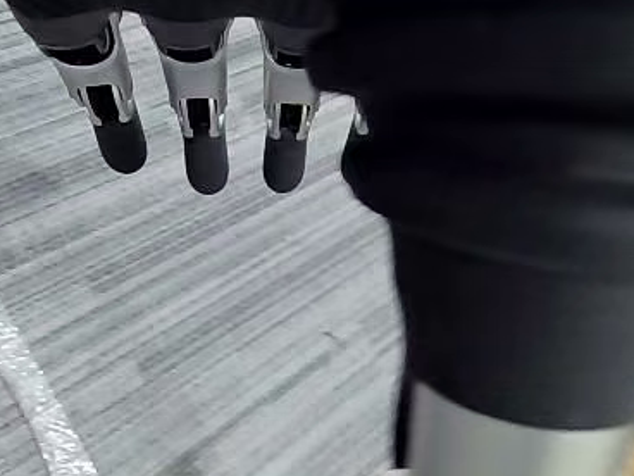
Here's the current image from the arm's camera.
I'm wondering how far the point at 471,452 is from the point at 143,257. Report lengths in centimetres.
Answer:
59.0 cm.
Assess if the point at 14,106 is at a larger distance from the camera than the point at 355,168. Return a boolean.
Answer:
True
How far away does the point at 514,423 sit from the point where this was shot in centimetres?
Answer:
7.6 cm.
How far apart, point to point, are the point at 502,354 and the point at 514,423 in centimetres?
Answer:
1.3 cm.
